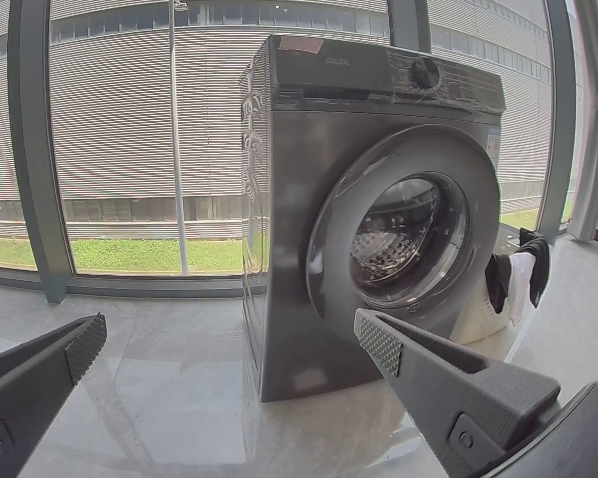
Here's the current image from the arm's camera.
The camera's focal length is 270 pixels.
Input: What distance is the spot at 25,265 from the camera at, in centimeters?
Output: 88.0 cm.
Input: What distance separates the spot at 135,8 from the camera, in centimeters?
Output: 62.1 cm.
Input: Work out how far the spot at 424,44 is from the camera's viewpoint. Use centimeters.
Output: 84.5 cm.
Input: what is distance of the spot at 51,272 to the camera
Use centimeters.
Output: 79.6 cm.
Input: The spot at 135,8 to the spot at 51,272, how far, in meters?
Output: 1.141 m.
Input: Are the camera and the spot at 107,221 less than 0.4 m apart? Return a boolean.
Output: False
